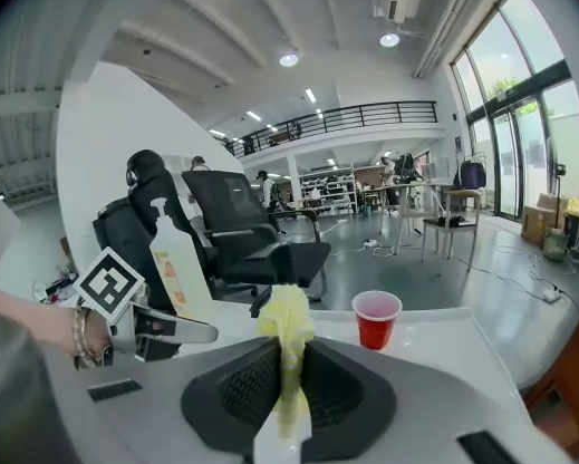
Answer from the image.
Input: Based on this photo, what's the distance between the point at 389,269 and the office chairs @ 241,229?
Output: 1384 millimeters
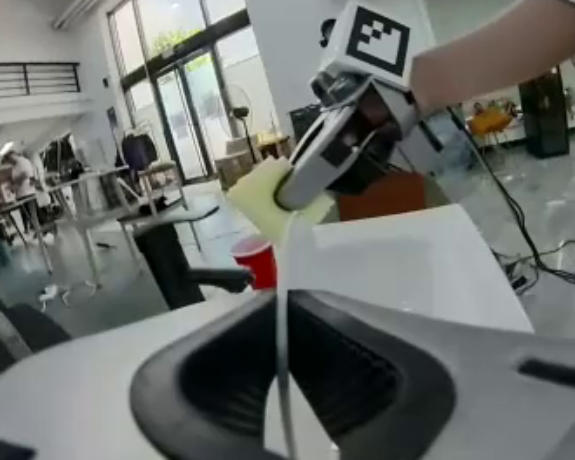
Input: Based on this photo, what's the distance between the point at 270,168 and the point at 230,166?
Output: 3643 millimeters
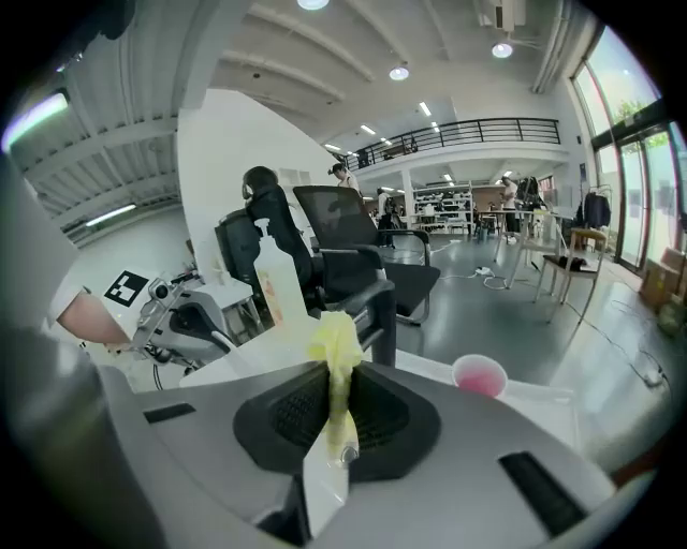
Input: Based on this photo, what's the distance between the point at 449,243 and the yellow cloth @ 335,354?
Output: 4069 millimeters
